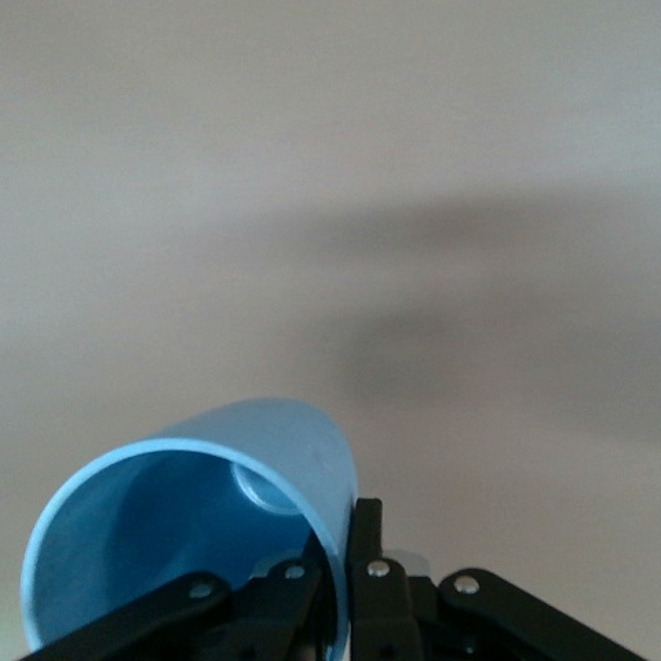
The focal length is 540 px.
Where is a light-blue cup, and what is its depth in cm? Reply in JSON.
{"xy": [223, 495], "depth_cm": 20.6}
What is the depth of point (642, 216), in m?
0.271
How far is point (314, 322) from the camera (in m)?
0.353
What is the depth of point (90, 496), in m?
0.142
